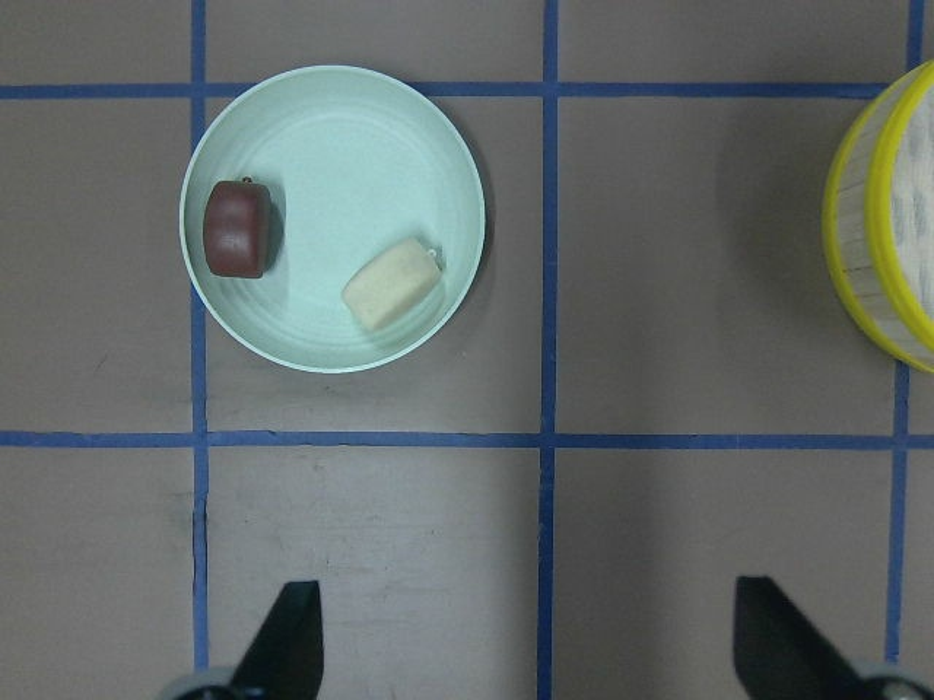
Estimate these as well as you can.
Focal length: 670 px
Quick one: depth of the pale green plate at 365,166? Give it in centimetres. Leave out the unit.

45.8

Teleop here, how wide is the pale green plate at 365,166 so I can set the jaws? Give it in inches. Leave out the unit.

7.8

